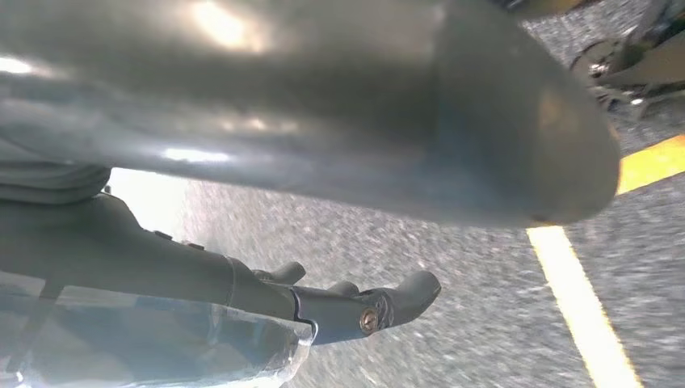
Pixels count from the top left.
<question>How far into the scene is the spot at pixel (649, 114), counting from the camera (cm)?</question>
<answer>approximately 49.6 cm</answer>
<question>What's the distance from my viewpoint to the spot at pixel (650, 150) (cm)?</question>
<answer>approximately 49.1 cm</answer>
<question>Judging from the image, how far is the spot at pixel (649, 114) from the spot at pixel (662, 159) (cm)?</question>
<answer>approximately 6.9 cm</answer>
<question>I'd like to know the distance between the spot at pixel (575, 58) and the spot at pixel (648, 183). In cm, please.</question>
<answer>approximately 22.0 cm</answer>
